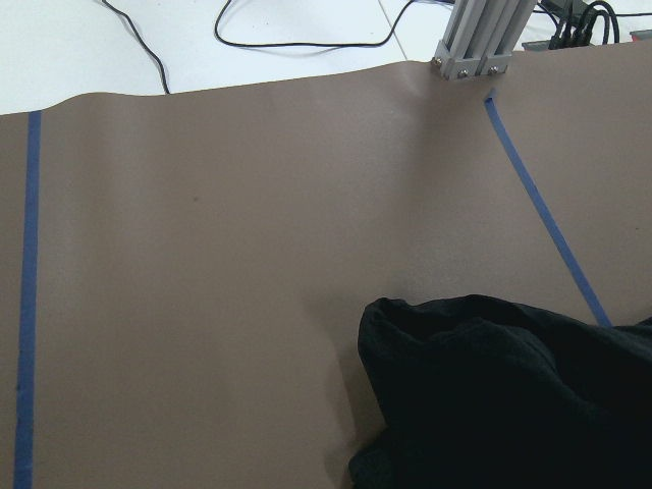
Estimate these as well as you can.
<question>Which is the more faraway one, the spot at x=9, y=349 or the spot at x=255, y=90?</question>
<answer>That's the spot at x=255, y=90.</answer>
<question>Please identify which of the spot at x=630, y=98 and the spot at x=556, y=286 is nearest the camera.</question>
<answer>The spot at x=556, y=286 is closer.</answer>
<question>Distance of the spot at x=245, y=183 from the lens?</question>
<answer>Roughly 38.5 cm.</answer>
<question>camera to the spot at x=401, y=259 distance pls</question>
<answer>Estimated at 36.4 cm.</answer>
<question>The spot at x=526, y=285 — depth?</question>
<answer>That's 36.2 cm.</answer>
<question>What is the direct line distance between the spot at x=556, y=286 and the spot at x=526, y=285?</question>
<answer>Estimated: 2.4 cm.</answer>
